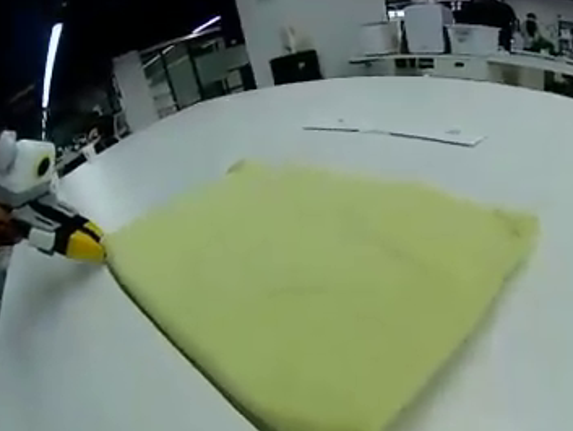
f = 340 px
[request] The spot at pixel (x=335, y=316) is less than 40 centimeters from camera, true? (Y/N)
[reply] Y
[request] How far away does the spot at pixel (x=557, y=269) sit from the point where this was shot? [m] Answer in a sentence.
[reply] The spot at pixel (x=557, y=269) sits 0.167 meters from the camera.
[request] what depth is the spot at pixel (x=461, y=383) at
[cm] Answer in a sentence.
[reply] From the viewpoint of this photo, the spot at pixel (x=461, y=383) is 12.4 centimeters away.
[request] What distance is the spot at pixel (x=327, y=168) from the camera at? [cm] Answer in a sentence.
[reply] The camera sees the spot at pixel (x=327, y=168) at a depth of 38.5 centimeters.
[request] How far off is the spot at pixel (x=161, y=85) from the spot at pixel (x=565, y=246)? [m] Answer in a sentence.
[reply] The spot at pixel (x=565, y=246) and the spot at pixel (x=161, y=85) sit about 6.348 meters from each other.
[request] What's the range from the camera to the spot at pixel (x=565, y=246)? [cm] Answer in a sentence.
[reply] The camera sees the spot at pixel (x=565, y=246) at a depth of 18.3 centimeters.
